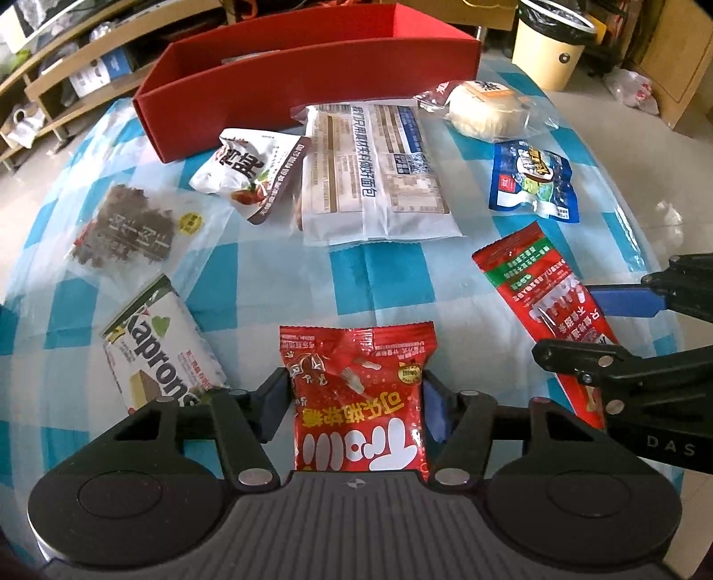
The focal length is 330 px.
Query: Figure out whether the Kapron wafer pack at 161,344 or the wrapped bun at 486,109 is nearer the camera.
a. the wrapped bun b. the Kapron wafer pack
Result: b
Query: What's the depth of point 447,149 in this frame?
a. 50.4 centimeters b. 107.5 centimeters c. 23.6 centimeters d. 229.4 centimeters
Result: c
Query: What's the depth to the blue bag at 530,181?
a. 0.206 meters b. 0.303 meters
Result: a
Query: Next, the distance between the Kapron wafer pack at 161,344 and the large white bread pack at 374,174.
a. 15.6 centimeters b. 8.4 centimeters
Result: a
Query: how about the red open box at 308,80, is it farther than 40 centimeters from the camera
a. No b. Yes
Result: a
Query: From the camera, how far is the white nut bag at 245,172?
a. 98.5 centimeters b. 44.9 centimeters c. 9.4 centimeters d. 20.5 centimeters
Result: d
